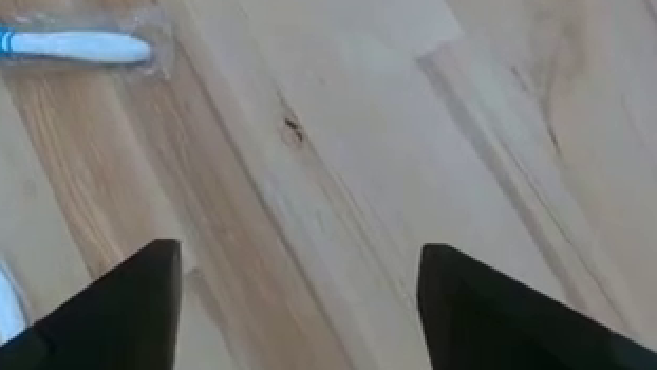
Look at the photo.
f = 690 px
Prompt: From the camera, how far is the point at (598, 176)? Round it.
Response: 0.25 meters

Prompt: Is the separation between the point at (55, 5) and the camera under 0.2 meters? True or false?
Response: False

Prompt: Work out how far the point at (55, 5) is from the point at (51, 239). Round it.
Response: 0.10 meters

